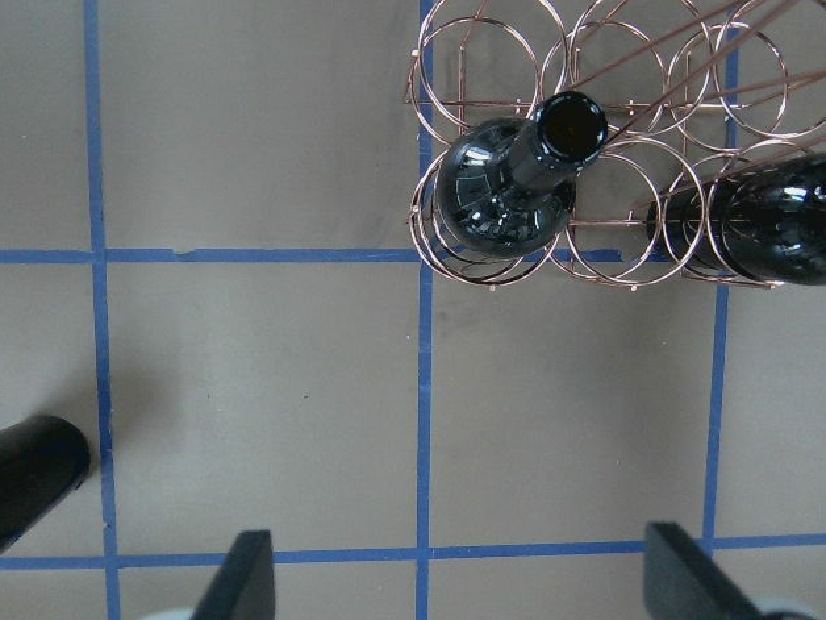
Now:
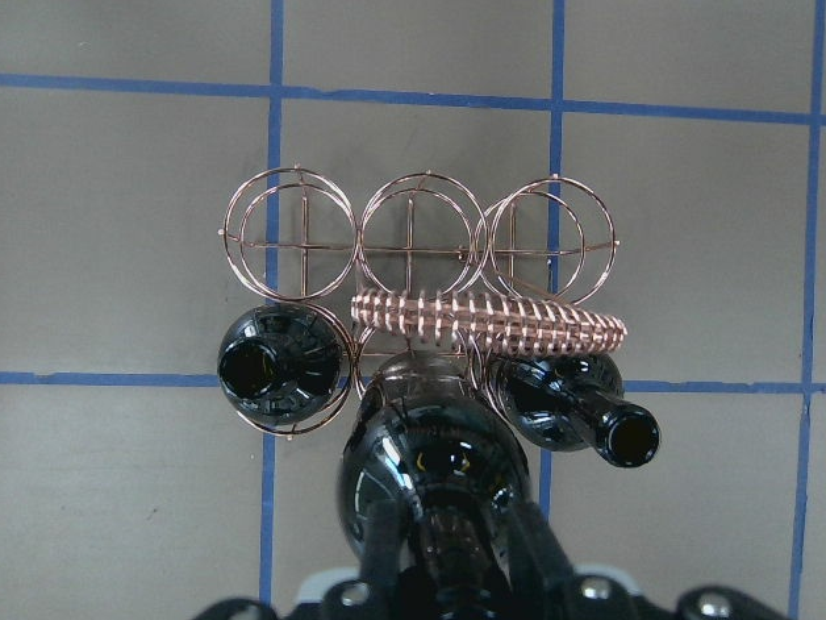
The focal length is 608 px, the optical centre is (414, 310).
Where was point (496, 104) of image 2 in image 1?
out of view
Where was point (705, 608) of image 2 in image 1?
on the gripper
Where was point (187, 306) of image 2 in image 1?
[335, 173]
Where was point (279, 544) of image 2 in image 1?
[437, 431]
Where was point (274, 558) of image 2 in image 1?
[432, 446]
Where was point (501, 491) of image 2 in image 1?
moved
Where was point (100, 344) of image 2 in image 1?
[243, 217]
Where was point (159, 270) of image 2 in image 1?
[305, 134]
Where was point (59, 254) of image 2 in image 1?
[196, 118]
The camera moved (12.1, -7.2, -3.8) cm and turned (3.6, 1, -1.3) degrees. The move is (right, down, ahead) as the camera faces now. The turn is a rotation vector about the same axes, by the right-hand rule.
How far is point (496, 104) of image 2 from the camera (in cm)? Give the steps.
Same point in image 1: out of view, so can't triangulate
Depth by eye ≈ 50.8 cm
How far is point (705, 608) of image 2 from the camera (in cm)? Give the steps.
Same point in image 1: it moves with the camera, so can't triangulate
Depth by eye ≈ 10.4 cm
